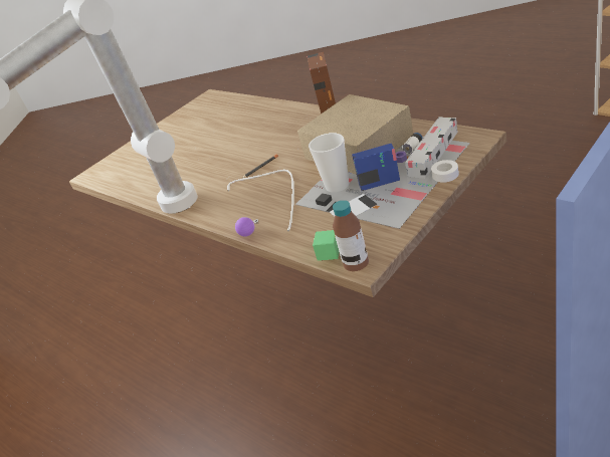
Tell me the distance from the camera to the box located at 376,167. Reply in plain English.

The box located at 376,167 is at a depth of 126 centimetres.

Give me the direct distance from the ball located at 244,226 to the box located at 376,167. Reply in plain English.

The ball located at 244,226 and the box located at 376,167 are 30 centimetres apart.

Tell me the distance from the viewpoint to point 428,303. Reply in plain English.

In camera coordinates, point 428,303 has a depth of 196 centimetres.

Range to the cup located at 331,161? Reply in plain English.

Judging by eye, the cup located at 331,161 is 126 centimetres from the camera.

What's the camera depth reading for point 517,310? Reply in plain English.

The depth of point 517,310 is 184 centimetres.

